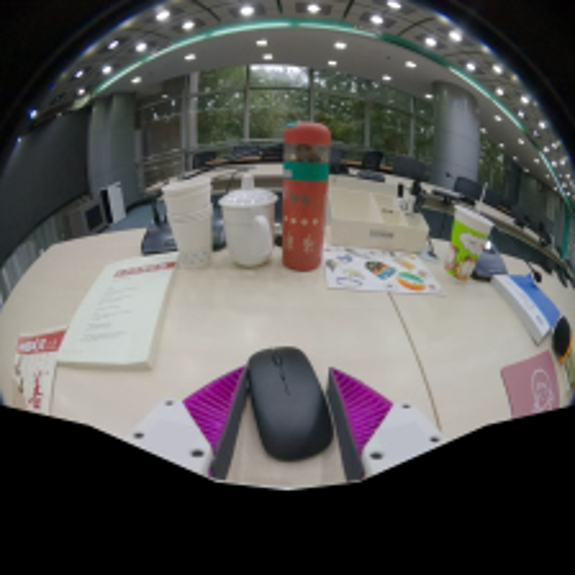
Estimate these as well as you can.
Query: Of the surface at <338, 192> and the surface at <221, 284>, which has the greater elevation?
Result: the surface at <338, 192>
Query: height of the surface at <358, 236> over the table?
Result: ~2.4 cm
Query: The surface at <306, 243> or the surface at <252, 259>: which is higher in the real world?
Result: the surface at <306, 243>
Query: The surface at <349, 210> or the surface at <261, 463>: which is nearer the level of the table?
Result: the surface at <261, 463>
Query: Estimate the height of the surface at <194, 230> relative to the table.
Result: ~7.2 cm
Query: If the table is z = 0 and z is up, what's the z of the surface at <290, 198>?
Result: ~11.4 cm
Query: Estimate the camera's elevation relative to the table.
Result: ~18.8 cm
